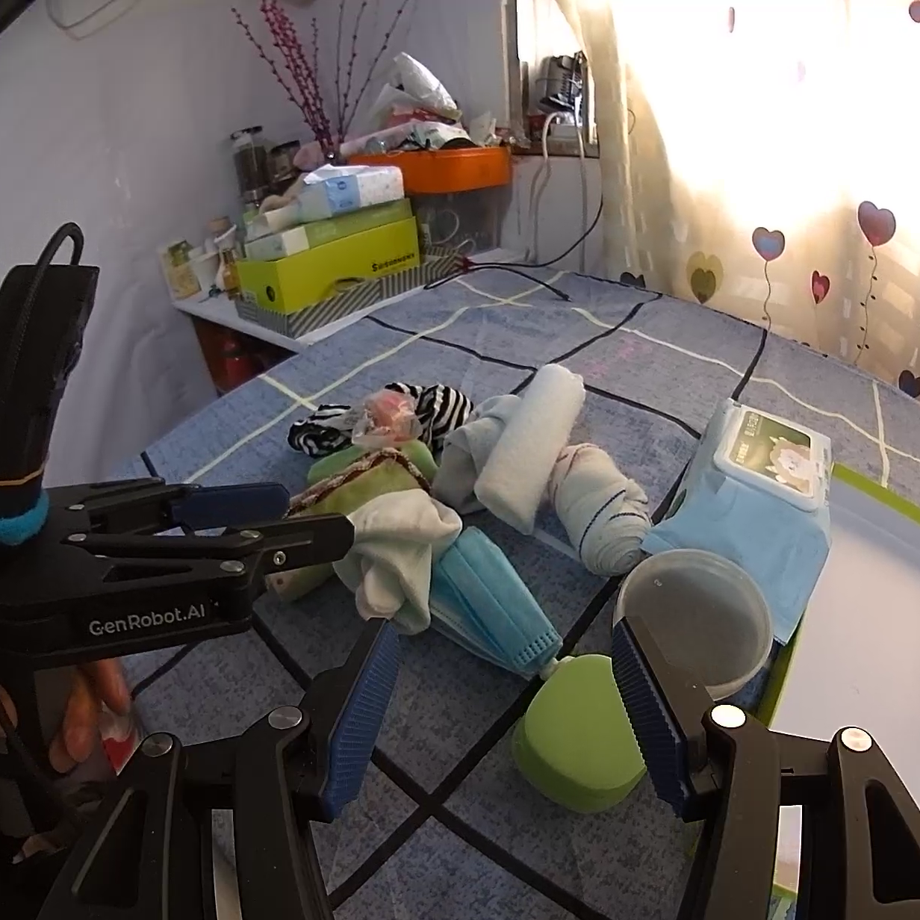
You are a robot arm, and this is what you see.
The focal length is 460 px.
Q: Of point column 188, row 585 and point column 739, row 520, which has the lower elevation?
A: Point column 739, row 520 is lower.
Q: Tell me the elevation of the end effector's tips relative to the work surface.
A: I'd estimate 9.4 cm.
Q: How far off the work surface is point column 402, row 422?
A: It's 4.6 cm up.
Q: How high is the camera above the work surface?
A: The camera is at 21.2 cm.
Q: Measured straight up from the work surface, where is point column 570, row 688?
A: Its height is 5.6 cm.
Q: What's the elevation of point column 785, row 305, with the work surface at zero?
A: It's 3.5 cm up.
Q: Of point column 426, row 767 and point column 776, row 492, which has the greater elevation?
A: It's point column 776, row 492.
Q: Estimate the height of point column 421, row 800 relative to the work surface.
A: It's 0.0 cm up.
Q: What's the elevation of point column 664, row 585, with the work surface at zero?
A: Its height is 5.5 cm.
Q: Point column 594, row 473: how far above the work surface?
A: It's 4.1 cm up.
